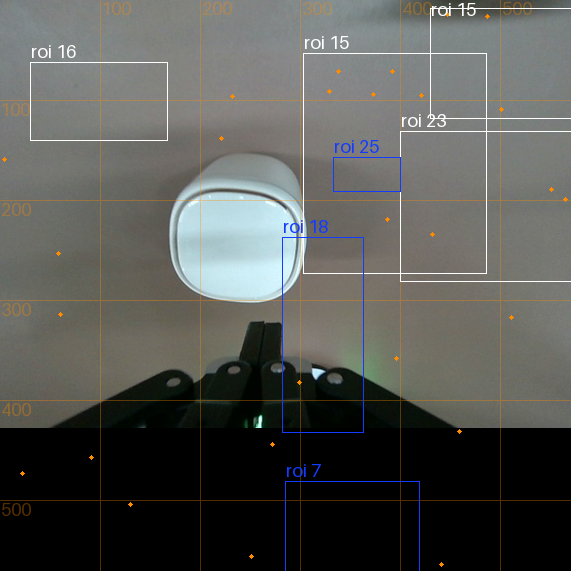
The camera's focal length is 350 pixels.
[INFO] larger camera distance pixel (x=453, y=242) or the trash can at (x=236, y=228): pixel (x=453, y=242)
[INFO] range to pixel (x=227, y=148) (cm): 43
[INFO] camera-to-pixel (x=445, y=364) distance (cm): 56
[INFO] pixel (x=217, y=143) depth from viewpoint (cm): 43
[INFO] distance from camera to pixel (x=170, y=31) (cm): 38
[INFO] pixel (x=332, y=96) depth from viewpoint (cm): 40
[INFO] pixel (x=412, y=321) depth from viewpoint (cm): 53
